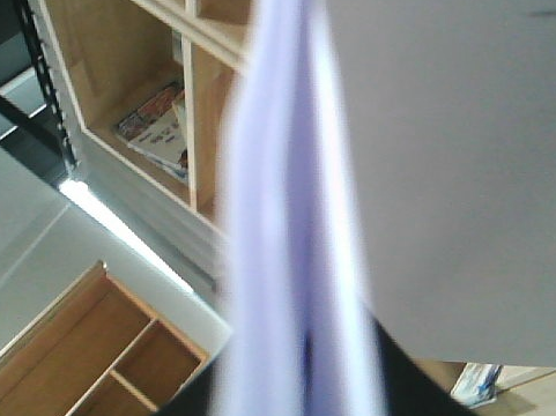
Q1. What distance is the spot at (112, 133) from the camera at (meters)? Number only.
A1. 1.208

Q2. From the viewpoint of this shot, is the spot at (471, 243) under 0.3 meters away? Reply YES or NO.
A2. YES

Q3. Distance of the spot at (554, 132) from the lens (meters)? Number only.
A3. 0.175

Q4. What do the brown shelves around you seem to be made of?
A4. They seem to be made of wood or a wood-like board.

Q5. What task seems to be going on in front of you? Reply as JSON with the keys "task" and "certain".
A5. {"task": "unclear; a blurry pale lavender object is held up close to the camera in a room with shelves", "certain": false}

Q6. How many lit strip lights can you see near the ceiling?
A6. You can see one lit strip light.

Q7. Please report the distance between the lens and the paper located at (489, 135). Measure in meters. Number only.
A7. 0.169

